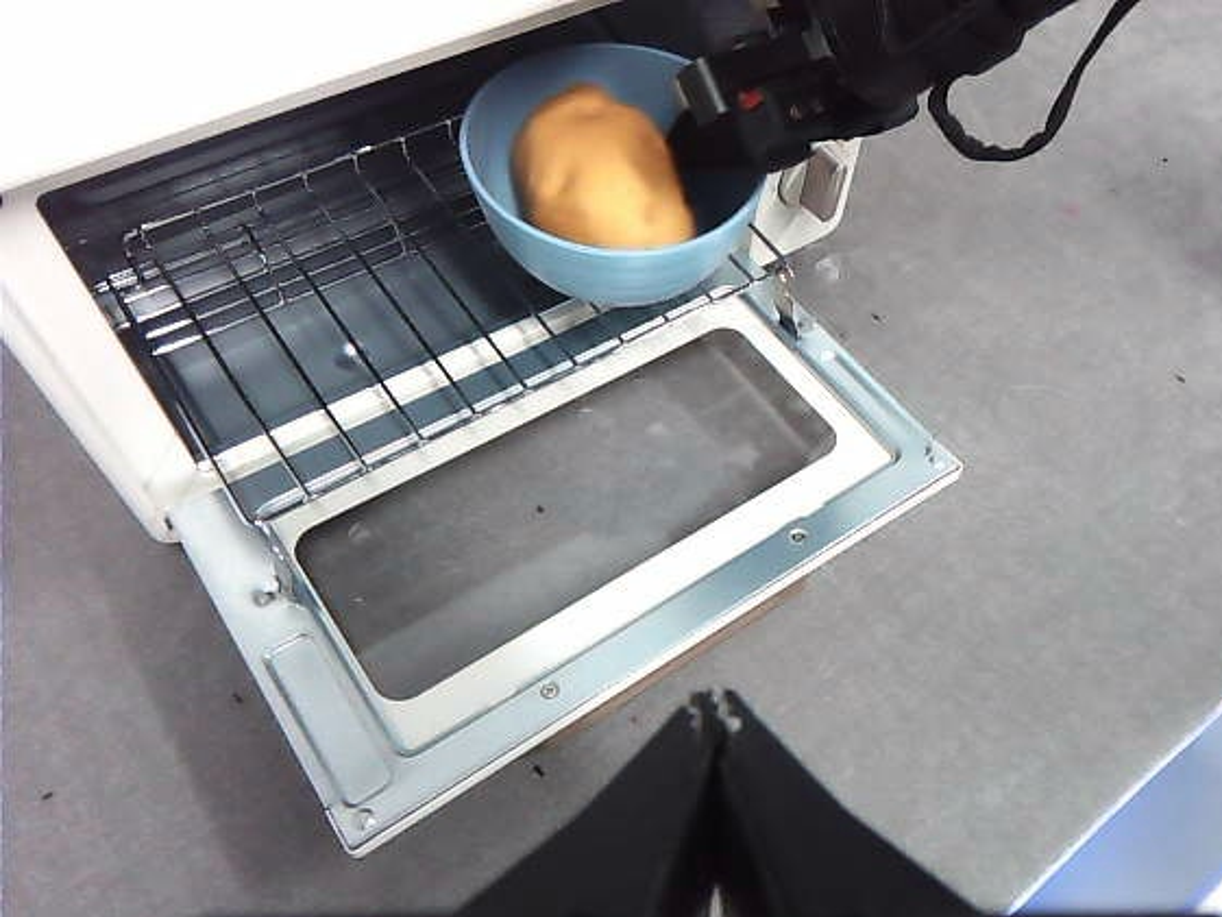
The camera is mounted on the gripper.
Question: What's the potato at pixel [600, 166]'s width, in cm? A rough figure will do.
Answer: Somewhere near 6 cm.

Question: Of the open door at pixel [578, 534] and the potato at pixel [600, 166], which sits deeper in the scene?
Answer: The open door is farther.

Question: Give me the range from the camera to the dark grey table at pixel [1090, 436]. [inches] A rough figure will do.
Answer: Looks like 20 in.

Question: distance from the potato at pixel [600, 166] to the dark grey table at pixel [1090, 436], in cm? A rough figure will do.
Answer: It comes to 28 cm.

